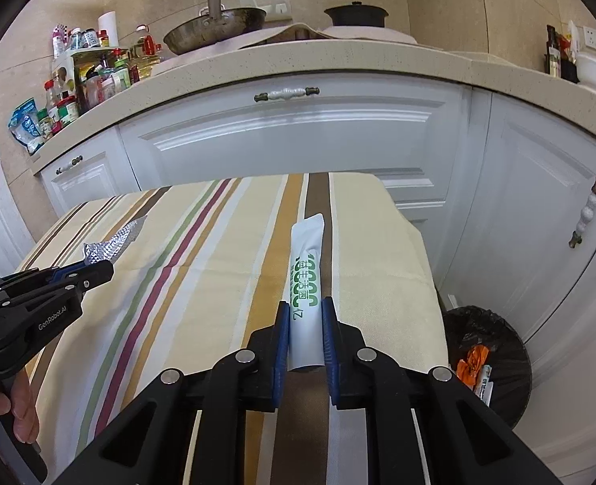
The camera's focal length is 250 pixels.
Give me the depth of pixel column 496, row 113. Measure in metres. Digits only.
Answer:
0.325
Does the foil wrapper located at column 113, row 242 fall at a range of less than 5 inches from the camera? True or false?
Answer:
False.
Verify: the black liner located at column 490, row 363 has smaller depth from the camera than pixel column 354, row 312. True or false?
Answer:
False.
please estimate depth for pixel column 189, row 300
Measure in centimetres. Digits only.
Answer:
19.3
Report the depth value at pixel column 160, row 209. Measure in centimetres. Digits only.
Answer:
34.0
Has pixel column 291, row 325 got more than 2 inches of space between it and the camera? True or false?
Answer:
True.
